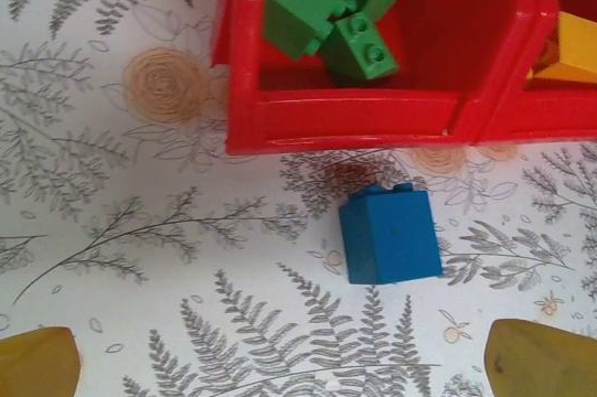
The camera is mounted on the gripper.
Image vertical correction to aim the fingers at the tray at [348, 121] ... Up
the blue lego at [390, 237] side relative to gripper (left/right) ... Right
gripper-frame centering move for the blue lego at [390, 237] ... Right 48 mm and down 28 mm
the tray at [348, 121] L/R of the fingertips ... Right
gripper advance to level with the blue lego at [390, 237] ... 88 mm
